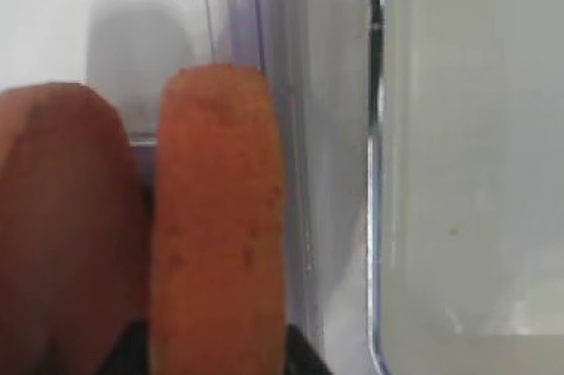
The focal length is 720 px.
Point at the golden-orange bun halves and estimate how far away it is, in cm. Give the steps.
Position in the image: (215, 309)
Edge pixels: (147, 318), (284, 318)
Apparent span = 284 − 147 = 137 px
True span ≈ 1.7 cm
Distance from the camera = focal length × true span ÷ apparent span = 720 × 1.7 ÷ 137 = 8.9 cm
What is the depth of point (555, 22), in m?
0.155
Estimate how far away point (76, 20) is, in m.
0.168
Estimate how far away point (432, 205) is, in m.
0.179
